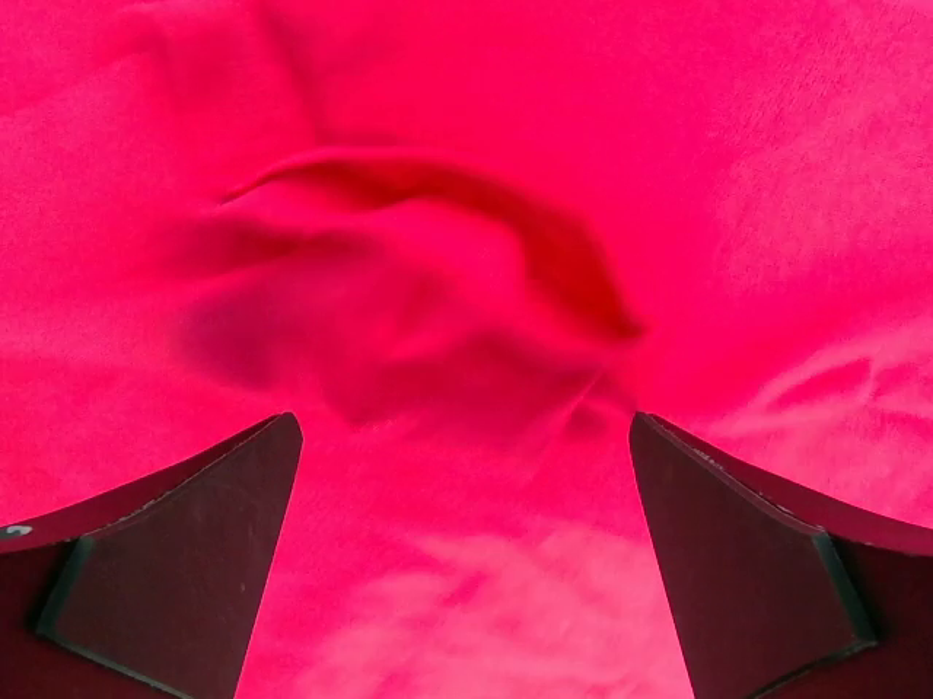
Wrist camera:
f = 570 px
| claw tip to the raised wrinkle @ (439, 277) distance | 0.041 m |
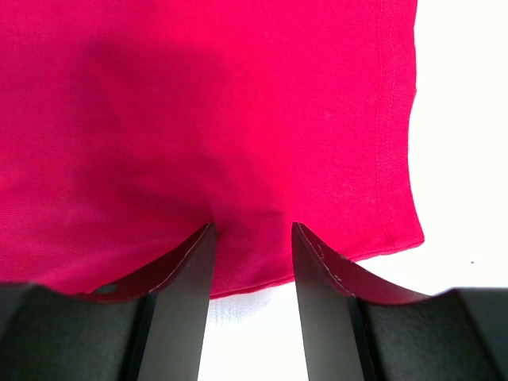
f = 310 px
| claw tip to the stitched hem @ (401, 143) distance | 0.103 m |
